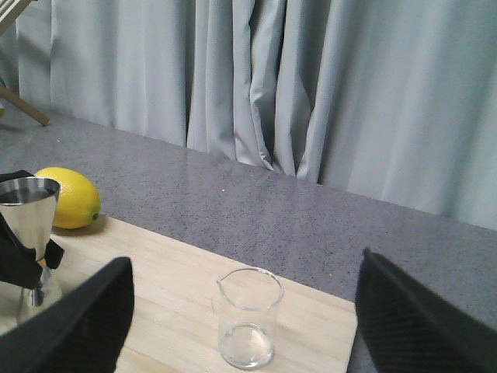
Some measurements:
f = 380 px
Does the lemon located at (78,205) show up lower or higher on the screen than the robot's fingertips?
higher

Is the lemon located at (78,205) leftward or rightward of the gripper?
left

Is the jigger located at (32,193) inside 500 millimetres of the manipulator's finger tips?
yep

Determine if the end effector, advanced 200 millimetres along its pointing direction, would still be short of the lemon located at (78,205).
yep

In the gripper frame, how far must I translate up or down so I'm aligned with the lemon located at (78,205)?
down by 101 millimetres

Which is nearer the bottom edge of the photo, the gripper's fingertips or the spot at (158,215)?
the gripper's fingertips

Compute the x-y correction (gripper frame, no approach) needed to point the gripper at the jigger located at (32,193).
left by 171 millimetres, down by 47 millimetres

